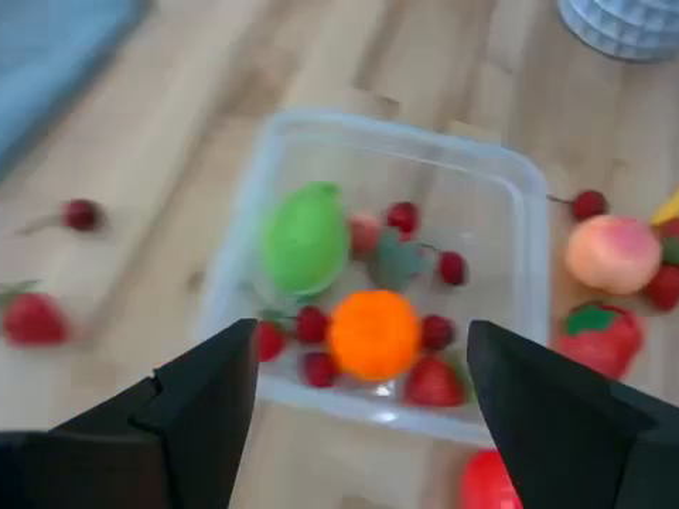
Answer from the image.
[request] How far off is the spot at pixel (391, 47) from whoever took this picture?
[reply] 40.5 cm
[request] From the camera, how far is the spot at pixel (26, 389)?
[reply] 25.7 cm
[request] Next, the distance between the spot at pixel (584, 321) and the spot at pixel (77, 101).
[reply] 39.1 cm
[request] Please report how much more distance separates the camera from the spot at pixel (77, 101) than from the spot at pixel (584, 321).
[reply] 6.6 cm
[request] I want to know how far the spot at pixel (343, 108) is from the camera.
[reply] 37.0 cm
